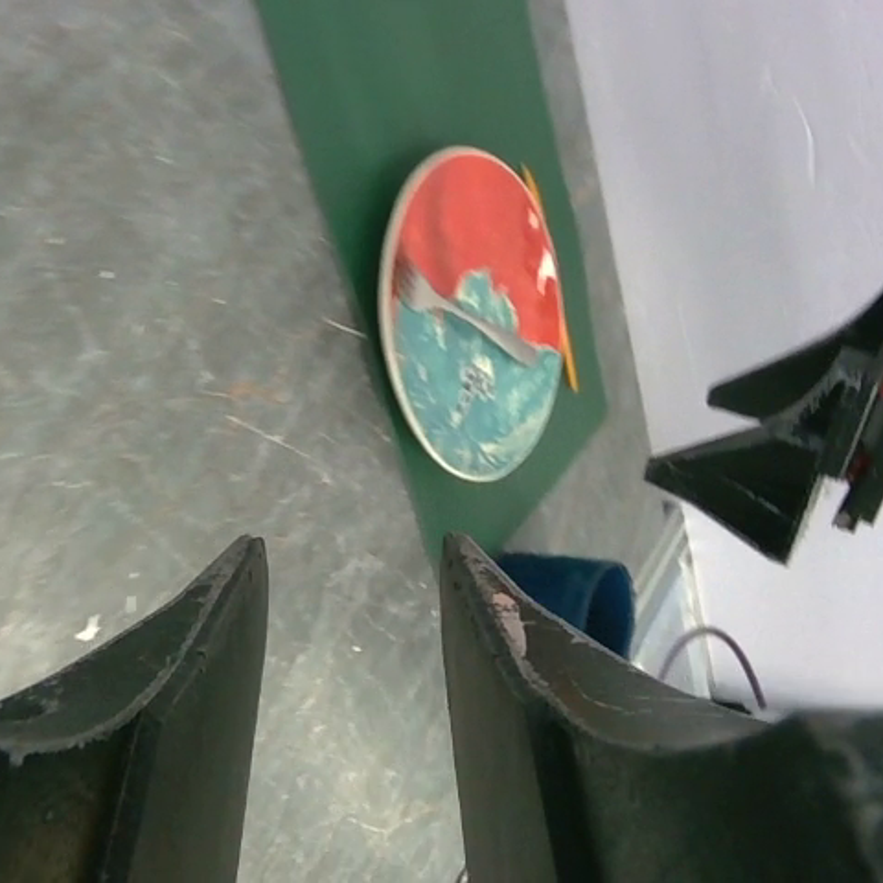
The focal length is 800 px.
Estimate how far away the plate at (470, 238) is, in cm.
51.2
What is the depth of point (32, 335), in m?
0.322
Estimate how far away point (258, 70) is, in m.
0.408
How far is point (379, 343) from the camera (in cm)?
48.9
